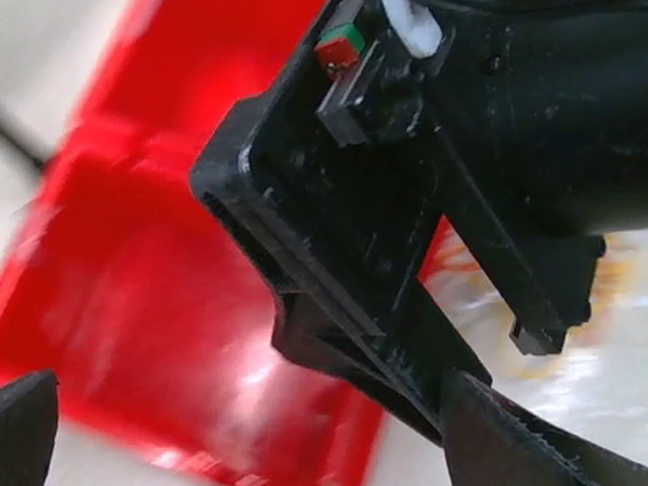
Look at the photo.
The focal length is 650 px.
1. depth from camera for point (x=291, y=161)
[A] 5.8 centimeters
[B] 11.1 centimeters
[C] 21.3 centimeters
B
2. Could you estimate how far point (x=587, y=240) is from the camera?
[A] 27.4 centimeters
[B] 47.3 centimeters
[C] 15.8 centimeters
C
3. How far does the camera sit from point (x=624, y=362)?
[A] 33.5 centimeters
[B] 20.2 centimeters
A
